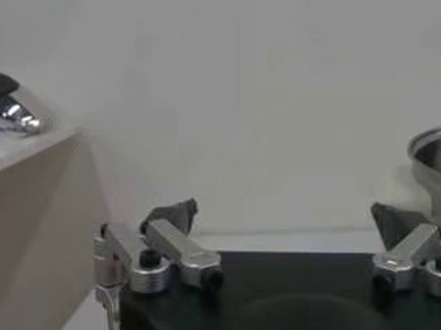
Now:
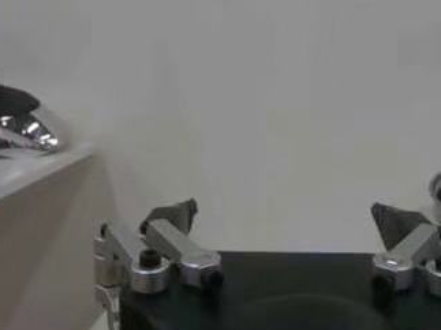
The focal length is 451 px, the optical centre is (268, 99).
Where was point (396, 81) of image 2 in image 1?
[376, 51]
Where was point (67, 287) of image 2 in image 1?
[56, 268]
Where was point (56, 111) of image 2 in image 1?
[36, 92]
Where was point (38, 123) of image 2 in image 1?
[19, 105]
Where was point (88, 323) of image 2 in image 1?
[78, 303]
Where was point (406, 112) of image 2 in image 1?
[386, 82]
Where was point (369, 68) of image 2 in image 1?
[349, 40]
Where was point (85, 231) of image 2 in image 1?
[71, 212]
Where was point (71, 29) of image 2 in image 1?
[48, 9]
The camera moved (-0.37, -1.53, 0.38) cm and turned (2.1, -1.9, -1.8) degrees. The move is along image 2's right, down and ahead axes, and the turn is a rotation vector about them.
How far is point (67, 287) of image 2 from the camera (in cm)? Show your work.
Match in image 1: (56, 268)
Lens distortion: small
Corrected for the turn = (56, 268) rotated by (-2.1, 1.9, 1.8) degrees = (66, 278)
Parallax in y = 278 − 287 = -9 px, too small to triangulate
Depth by eye ≈ 81.5 cm
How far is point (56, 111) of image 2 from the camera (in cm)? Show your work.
Match in image 1: (36, 92)
Lens distortion: small
Corrected for the turn = (36, 92) rotated by (-2.1, 1.9, 1.8) degrees = (55, 102)
Parallax in y = 102 − 111 = -9 px, too small to triangulate
Depth by eye ≈ 78.4 cm
